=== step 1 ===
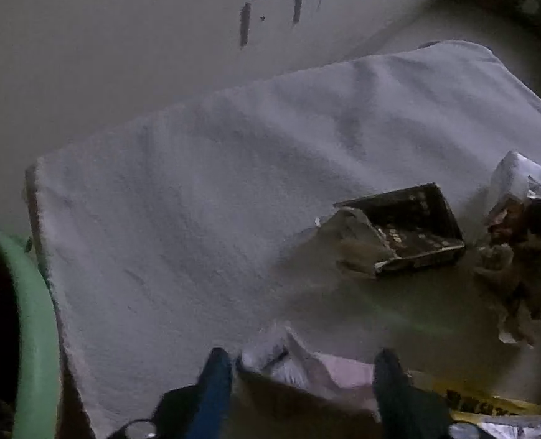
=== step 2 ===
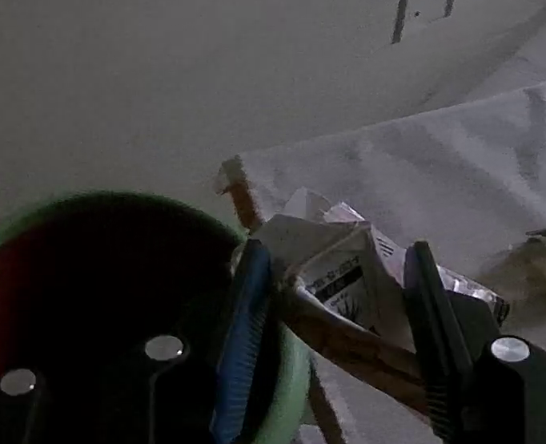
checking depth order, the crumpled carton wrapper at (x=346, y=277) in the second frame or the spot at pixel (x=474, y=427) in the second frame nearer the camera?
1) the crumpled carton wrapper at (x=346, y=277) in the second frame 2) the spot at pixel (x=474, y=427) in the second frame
2)
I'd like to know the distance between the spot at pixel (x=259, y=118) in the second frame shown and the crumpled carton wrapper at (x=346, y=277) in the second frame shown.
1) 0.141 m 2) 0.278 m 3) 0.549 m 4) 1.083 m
3)
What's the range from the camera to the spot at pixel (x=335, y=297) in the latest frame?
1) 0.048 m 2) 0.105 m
2)
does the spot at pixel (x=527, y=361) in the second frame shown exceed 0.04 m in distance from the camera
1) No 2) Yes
2)
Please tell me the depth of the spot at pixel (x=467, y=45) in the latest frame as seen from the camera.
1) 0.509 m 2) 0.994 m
2)
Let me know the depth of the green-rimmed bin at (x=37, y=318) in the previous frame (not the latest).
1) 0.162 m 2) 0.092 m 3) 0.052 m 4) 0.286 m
1)
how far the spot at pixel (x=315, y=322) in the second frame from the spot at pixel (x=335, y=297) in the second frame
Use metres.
0.007 m
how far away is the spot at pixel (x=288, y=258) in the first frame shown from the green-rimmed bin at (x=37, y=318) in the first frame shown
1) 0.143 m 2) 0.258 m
1)
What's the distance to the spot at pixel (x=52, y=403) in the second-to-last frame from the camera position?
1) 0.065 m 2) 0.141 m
2)
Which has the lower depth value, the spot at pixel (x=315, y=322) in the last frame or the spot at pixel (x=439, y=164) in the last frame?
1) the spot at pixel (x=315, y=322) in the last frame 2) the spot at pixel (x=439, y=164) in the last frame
1)
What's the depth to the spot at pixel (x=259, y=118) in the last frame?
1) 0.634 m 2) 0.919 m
1)
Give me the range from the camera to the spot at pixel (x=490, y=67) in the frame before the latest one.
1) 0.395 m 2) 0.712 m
1)
